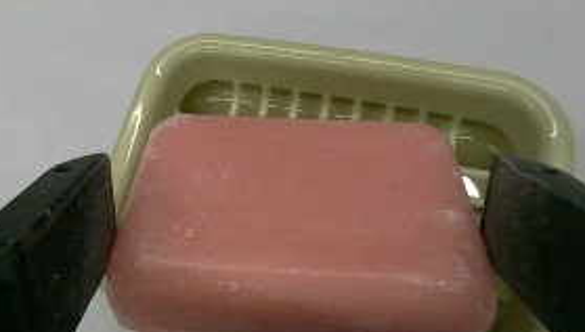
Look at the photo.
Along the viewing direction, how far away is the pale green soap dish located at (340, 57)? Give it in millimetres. That's 135 millimetres.
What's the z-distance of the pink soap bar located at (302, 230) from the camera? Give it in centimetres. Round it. The depth is 8 centimetres.
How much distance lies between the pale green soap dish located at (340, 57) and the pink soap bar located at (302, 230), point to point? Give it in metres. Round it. 0.07 metres or so.
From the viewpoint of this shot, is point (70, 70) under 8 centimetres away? No.
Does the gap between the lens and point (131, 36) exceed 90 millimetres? Yes.
